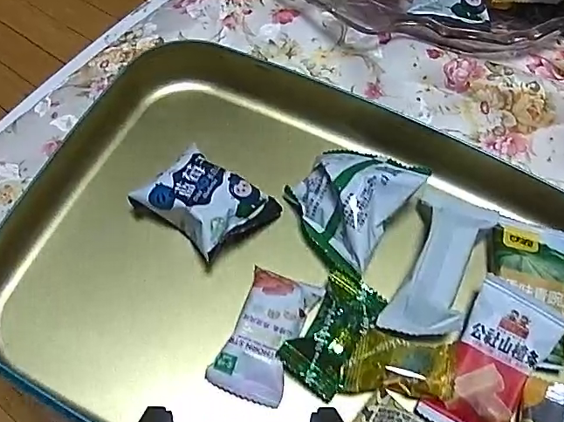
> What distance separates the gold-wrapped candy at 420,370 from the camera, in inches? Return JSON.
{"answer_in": 11.2}
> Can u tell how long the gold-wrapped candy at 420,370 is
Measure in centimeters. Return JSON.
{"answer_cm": 4.9}
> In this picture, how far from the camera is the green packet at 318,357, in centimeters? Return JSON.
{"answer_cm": 28.6}
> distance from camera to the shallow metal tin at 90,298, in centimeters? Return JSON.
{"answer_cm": 30.6}
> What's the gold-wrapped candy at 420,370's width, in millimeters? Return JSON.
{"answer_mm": 25}
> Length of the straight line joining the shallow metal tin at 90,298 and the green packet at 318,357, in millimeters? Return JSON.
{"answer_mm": 111}
